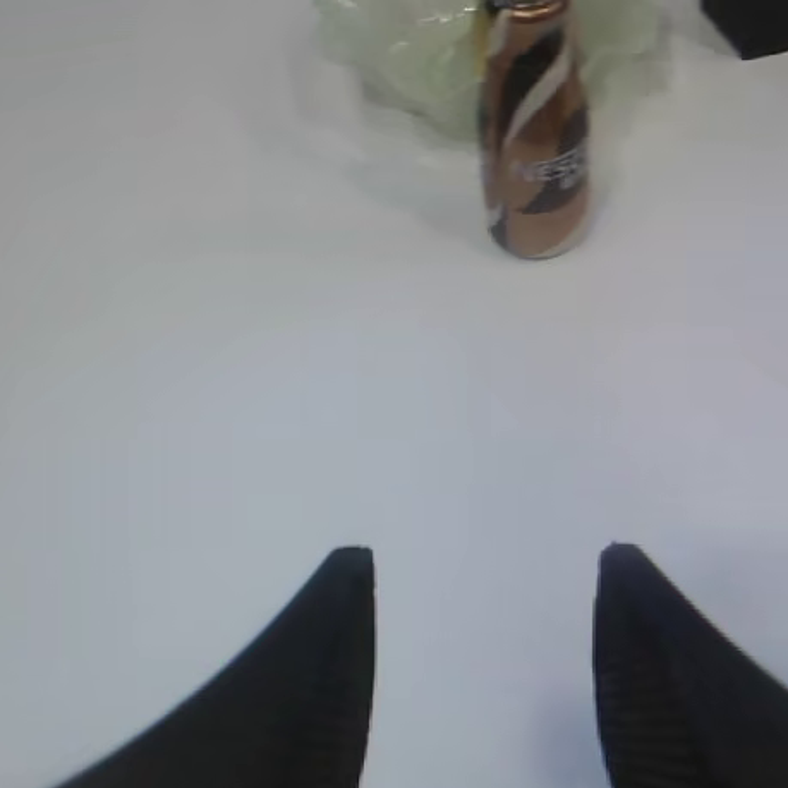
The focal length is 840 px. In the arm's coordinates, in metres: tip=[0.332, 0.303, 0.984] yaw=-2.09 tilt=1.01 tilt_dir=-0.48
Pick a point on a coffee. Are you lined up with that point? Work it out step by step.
Coffee: at (534, 146)
Where the gripper would land if lowered straight down: below the picture
Error right in the picture: about 0.019 m
Error up in the picture: about 0.291 m
Picture right, in the arm's axes = (cos(yaw), sin(yaw)) = (cos(-2.09), sin(-2.09)) = (-0.496, -0.868)
Picture up, in the arm's axes = (-sin(yaw), cos(yaw)) = (0.868, -0.496)
Move = error right * picture right + error up * picture up = 0.019 * (-0.496, -0.868) + 0.291 * (0.868, -0.496) = (0.243, -0.161) m
New position = tip + move = (0.332, 0.303) + (0.243, -0.161) = (0.575, 0.142) m
Distance to move = sqrt(0.243^2 + (-0.161)^2) = 0.291 m
Lined up (within 0.02 m)? 0.291 >= 0.02, so no
